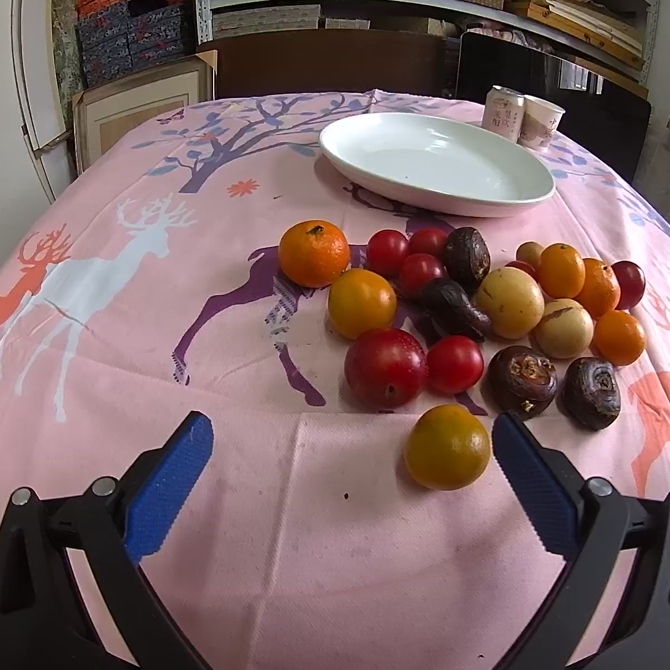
[INFO] camera range to the yellow tomato located at (361, 296) (centimeters): 17.5
[INFO] true width of the orange located at (315, 251) (centimeters): 4.4
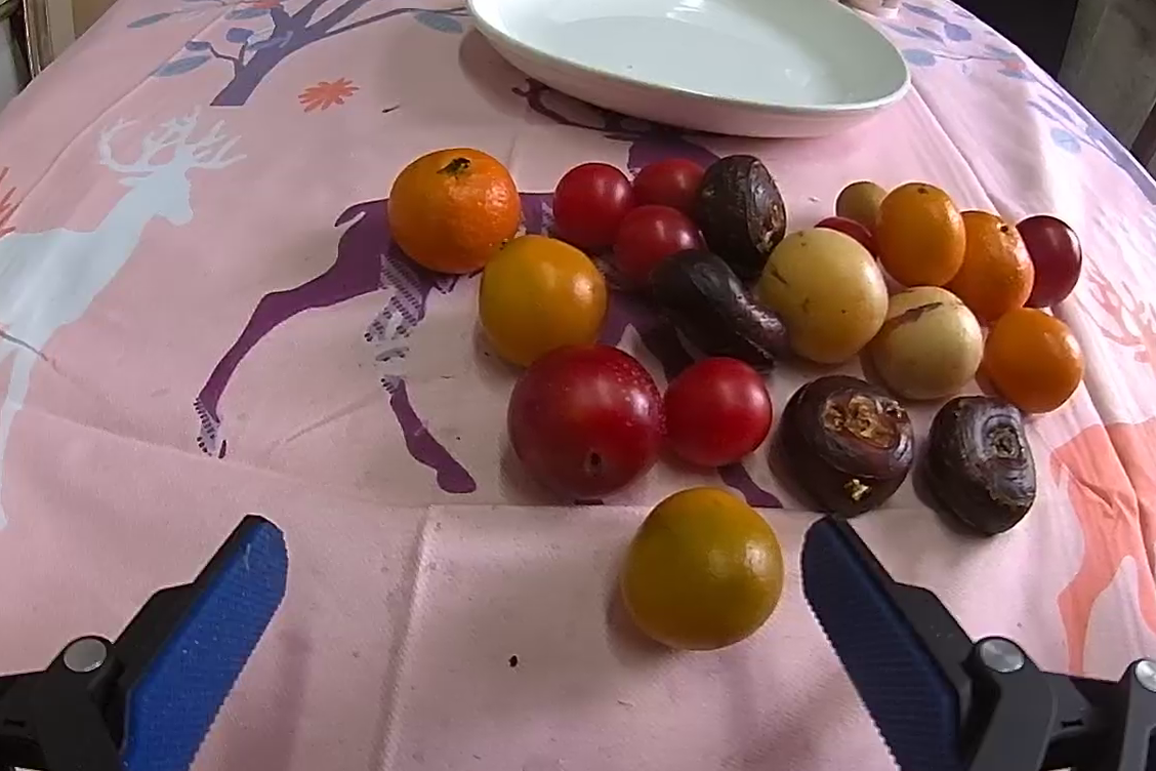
[INFO] camera range to the orange located at (451, 206) (centimeters): 19.5
